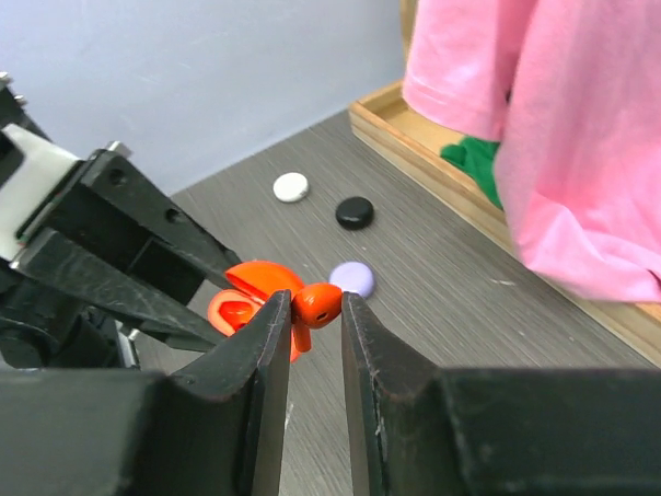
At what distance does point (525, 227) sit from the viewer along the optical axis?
13.82 inches

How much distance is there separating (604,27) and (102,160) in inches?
11.97

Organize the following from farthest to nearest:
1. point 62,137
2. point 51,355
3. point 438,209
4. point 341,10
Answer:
point 341,10 > point 62,137 > point 438,209 > point 51,355

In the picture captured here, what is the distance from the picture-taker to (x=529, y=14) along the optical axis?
263 mm

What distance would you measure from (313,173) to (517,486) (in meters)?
0.62

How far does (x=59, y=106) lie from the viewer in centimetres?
58.4

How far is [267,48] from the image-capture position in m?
0.67

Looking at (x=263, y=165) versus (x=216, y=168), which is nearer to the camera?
(x=263, y=165)

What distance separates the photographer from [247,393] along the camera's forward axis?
64 millimetres

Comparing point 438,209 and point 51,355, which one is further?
point 438,209

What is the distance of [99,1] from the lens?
21.18 inches

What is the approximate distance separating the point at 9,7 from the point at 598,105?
63.5 centimetres

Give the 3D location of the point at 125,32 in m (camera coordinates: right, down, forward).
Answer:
(-0.276, -0.291, 0.570)

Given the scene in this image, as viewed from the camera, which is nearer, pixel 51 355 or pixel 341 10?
pixel 51 355

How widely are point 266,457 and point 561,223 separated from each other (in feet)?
1.20

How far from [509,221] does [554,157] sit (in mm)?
59

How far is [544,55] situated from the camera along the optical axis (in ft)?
0.86

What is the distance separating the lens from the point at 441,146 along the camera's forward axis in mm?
612

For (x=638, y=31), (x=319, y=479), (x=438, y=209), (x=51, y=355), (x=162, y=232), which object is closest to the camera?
(x=162, y=232)

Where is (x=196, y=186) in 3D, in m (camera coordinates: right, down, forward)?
(-0.211, -0.096, 0.672)

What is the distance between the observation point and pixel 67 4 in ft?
1.72

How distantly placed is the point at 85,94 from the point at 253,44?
0.25 meters

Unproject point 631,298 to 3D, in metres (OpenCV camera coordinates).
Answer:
(0.243, 0.041, 0.347)
